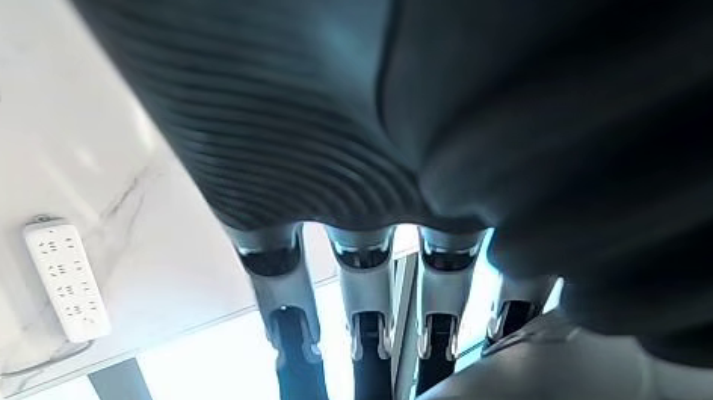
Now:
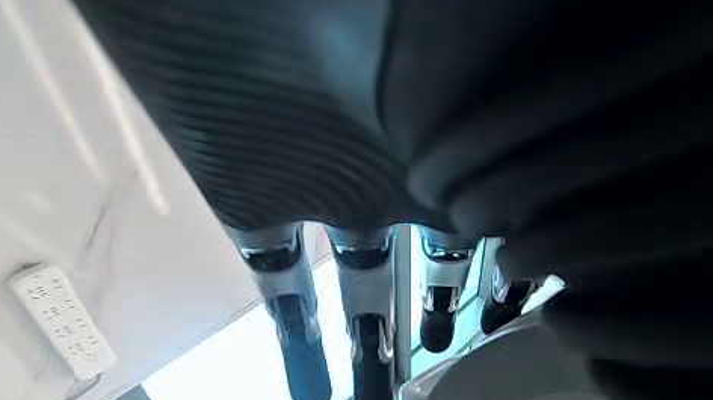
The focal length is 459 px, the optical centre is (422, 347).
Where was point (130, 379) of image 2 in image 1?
[126, 350]
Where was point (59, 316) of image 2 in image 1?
[64, 275]
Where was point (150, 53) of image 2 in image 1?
on the gripper
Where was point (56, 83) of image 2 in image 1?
hidden
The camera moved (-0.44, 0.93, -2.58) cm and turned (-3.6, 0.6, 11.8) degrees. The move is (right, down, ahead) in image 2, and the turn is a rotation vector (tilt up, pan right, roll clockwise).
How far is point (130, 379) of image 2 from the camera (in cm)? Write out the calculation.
Match in image 1: (126, 350)
Lens distortion: small
Corrected for the turn = (126, 350) rotated by (3.6, -0.6, -11.8) degrees = (124, 383)
Shift in x = 124 - 130 = -6 px, too small to triangulate
Depth ≈ 97.7 cm
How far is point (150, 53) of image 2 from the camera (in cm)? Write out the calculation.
Match in image 1: it moves with the camera, so can't triangulate
Depth ≈ 6.1 cm
